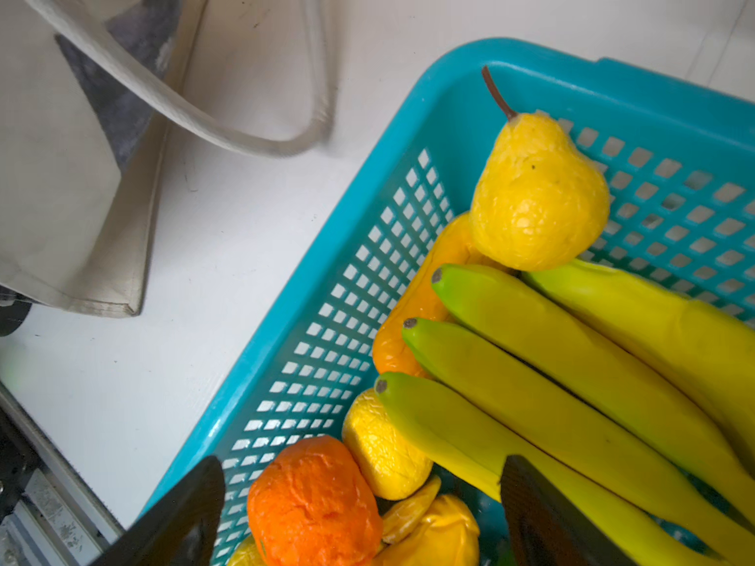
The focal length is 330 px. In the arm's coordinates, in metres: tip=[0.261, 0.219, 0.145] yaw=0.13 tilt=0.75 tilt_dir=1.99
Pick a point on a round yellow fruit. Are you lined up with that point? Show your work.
Round yellow fruit: pixel (396, 465)
Spot straight below the gripper: (394, 436)
Error right in the image ≈ -0.003 m
Error up in the image ≈ -0.017 m
Image right, in the arm's axes = (cos(yaw), sin(yaw)) = (cos(0.13), sin(0.13)) = (0.992, 0.130)
Image up, in the arm's axes = (-sin(yaw), cos(yaw)) = (-0.130, 0.992)
Move = error right × image right + error up × image up = -0.003 × (0.992, 0.130) + (-0.017) × (-0.130, 0.992) = (-0.001, -0.017) m
New position = tip + move = (0.261, 0.219) + (-0.001, -0.017) = (0.260, 0.202) m
Distance to move = √((-0.001)² + (-0.017)²) = 0.017 m
Lined up (within 0.02 m)? 0.017 < 0.02, so yes
